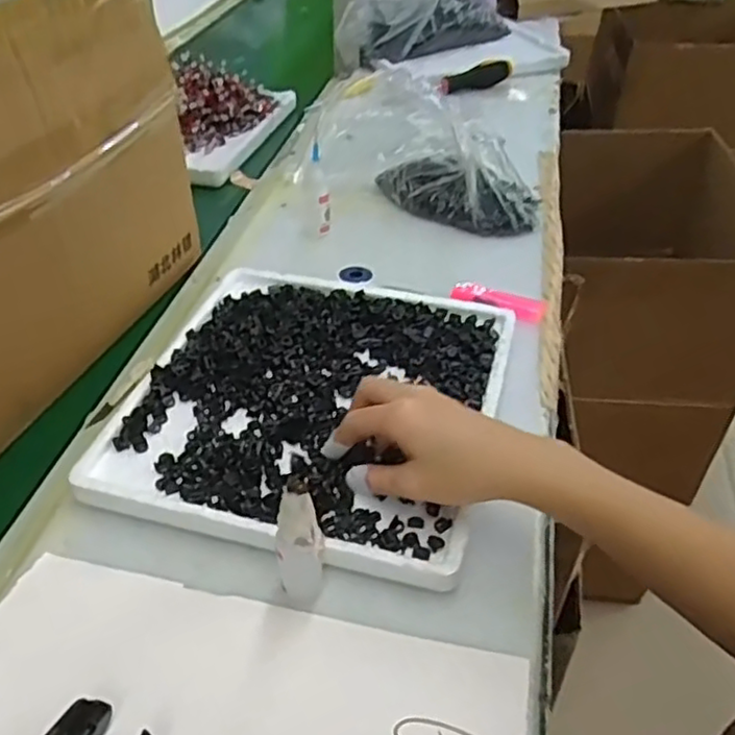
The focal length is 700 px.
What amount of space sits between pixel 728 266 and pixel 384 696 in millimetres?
716

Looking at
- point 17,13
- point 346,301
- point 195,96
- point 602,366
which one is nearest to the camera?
point 17,13

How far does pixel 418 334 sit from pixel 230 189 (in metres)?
0.386

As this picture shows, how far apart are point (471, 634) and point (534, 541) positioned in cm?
8.5

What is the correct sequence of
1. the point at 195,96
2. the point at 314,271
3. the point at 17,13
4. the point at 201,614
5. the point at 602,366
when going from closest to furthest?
the point at 201,614, the point at 17,13, the point at 314,271, the point at 195,96, the point at 602,366

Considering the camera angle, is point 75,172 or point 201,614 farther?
point 75,172

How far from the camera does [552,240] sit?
72.3cm

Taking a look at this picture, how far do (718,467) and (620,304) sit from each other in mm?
613

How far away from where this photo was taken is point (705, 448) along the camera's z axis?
0.971m

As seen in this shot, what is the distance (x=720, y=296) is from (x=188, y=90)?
709mm

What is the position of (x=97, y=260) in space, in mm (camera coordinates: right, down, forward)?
(-210, -82, 542)

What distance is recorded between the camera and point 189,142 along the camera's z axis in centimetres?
89.5

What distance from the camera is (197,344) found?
53.6 cm

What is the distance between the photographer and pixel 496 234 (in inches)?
28.29

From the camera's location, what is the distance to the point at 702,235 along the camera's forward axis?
1.153 meters

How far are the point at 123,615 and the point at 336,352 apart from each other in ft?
0.821

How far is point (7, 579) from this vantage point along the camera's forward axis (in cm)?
39.3

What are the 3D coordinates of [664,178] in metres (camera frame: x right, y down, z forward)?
(0.491, -0.308, 1.231)

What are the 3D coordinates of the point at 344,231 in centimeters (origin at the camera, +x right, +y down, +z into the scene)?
(-2.5, -13.6, 73.2)

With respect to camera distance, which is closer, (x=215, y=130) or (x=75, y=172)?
(x=75, y=172)

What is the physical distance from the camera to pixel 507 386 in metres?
0.520

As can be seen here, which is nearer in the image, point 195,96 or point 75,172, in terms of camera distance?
point 75,172

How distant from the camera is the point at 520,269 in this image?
26.66 inches
